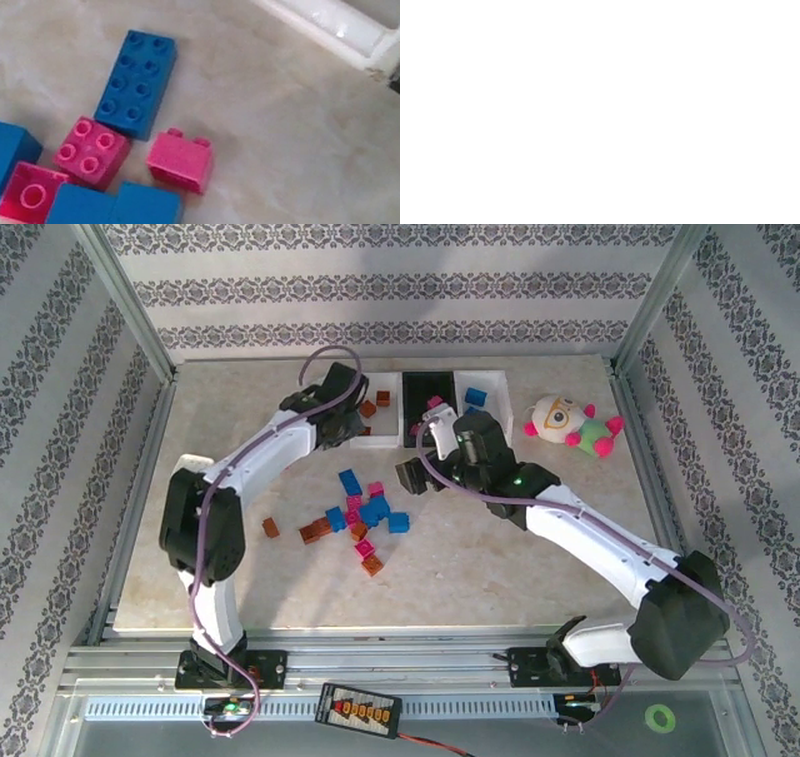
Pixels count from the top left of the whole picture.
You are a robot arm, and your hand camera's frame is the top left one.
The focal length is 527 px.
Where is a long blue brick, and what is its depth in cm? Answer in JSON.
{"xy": [136, 83], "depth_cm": 31.2}
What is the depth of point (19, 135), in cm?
29.3
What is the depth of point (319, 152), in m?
0.308
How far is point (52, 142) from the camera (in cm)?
32.4
